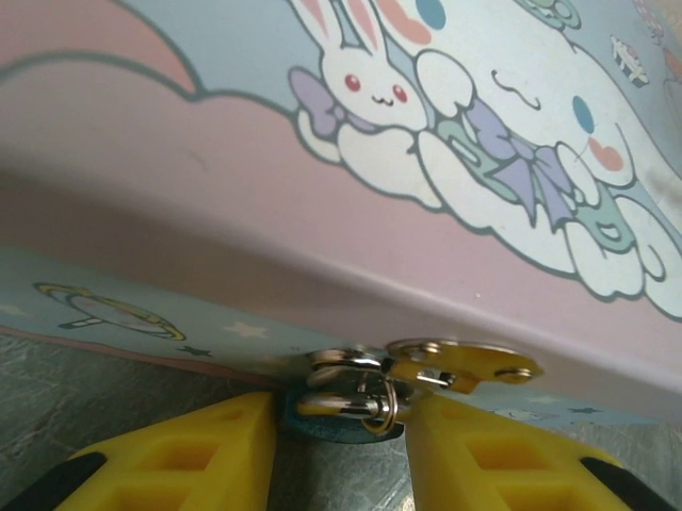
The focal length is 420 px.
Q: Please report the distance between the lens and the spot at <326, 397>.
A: 2.9in.
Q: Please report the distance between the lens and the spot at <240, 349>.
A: 3.1in.
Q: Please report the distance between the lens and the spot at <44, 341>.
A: 3.3in.
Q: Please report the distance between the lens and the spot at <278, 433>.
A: 4.0in.
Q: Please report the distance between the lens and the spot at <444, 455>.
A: 2.6in.
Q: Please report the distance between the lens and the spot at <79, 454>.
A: 2.5in.
